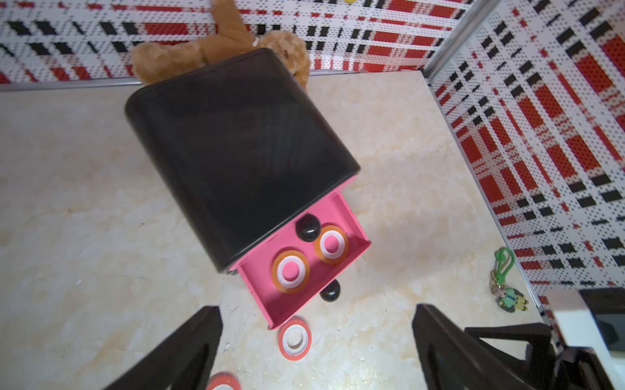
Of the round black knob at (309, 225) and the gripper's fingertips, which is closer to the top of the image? The round black knob at (309, 225).
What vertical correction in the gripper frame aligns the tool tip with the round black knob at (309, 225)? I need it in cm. Down: 5.2 cm.
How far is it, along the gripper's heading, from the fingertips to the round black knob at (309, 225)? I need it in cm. Approx. 13.9 cm.
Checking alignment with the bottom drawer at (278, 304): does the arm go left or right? Left.
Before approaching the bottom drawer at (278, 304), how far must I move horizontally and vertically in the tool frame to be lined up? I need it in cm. Left: 4.5 cm; down: 16.1 cm.
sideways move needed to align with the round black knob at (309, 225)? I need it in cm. Left: 0.5 cm.
